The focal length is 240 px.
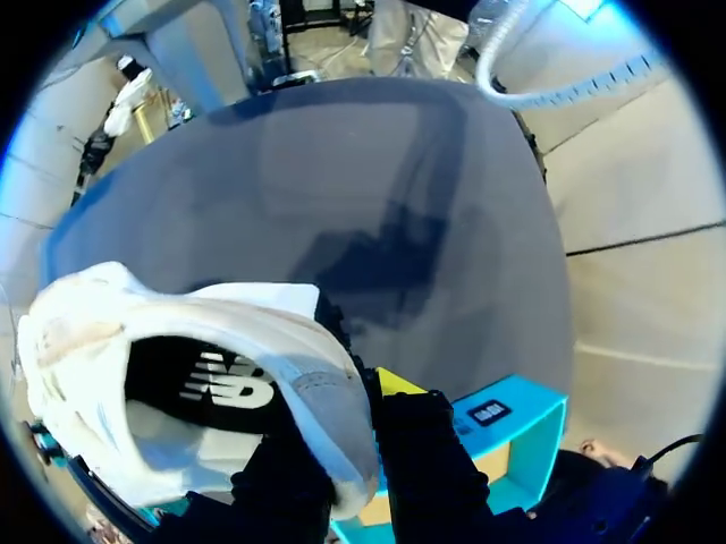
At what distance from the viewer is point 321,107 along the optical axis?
354mm

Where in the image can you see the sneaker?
(171, 375)

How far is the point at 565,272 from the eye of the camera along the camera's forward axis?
39.6 cm

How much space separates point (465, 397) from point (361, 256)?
29.5 cm

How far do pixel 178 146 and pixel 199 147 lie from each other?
61mm

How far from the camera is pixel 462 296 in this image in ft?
1.176

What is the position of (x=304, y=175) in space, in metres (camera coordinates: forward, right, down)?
(0.342, -0.088, -0.159)

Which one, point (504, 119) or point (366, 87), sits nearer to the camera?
point (366, 87)

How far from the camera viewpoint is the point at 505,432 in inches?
8.75

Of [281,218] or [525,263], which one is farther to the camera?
[525,263]

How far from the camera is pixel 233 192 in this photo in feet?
1.073

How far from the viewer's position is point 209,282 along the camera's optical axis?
0.314m

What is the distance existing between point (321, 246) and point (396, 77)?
410 mm

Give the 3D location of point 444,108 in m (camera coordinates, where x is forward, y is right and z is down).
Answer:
(0.384, 0.172, -0.351)

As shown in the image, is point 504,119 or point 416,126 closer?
point 416,126

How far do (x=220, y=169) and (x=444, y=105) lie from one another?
45.1 cm

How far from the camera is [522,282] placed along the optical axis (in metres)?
0.376

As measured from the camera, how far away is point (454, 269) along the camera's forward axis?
0.360 metres
